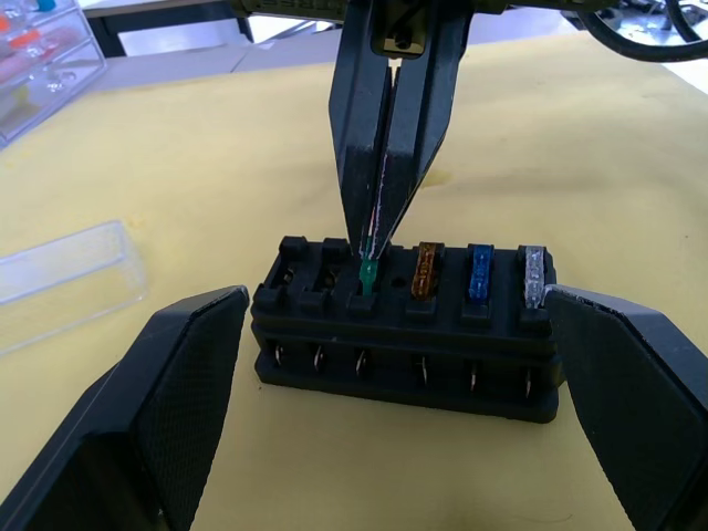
[request] Checking: how far is the spot at [450, 259] from the green fuse seen at [365, 271]? Measure in cm.
[reply] 2.9 centimeters.
[request] Am I right that the green fuse seen at [365, 271] is closer to the camera than the spot at [134, 318], or not? (yes/no)
[reply] Yes.
[request] Which has more distance from the camera: the spot at [664, 330] or the spot at [431, 62]?
[reply] The spot at [431, 62].
[request] dist the black fuse box seen at [409, 337] to the spot at [627, 187]? Measure in cm.
[reply] 15.3 centimeters.
[request] what's the real distance the spot at [664, 330] to the spot at [447, 312]
Measure in cm.
[reply] 6.0 centimeters.
[request] Estimate depth: the black fuse box seen at [409, 337]. Measure in cm.
[reply] 12.3 centimeters.
[request] I'd like the distance from the camera to the spot at [447, 312]. Measure in cm.
[reply] 12.4 centimeters.
[request] how much behind the spot at [450, 259] is the spot at [627, 187]
Measure in cm.
[reply] 6.4 centimeters.
